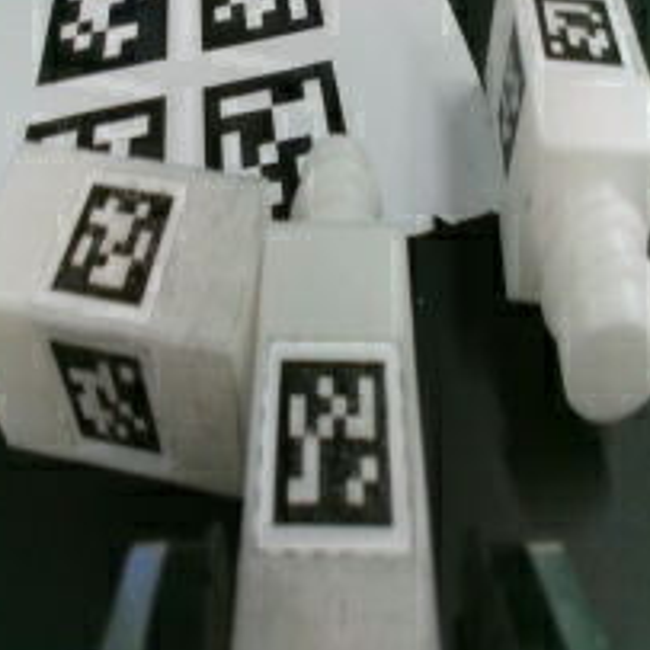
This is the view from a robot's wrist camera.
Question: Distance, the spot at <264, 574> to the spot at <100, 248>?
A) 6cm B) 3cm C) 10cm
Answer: A

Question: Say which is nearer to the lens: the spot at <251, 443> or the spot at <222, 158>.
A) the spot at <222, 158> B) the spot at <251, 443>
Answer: B

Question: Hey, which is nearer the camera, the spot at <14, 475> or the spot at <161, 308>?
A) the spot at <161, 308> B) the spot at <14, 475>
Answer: A

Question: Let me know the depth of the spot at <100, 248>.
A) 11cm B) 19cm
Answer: A

